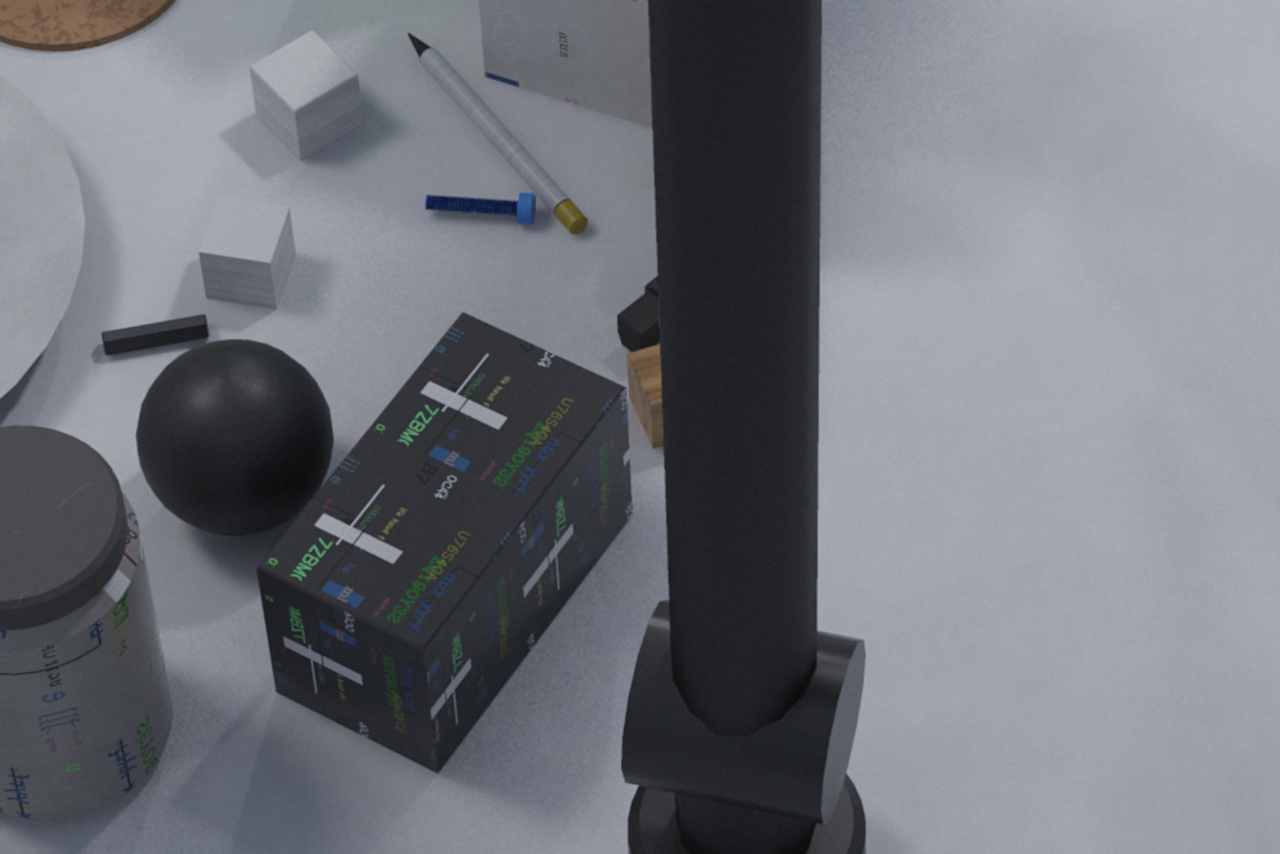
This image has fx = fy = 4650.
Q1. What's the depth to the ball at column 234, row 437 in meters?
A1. Approximately 1.54 meters

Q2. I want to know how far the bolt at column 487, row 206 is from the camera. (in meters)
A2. Approximately 1.67 meters

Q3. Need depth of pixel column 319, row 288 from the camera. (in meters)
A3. Approximately 1.66 meters

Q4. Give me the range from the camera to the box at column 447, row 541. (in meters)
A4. Approximately 1.50 meters

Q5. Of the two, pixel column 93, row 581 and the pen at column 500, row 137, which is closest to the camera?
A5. Pixel column 93, row 581

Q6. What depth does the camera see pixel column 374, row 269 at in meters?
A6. Approximately 1.66 meters

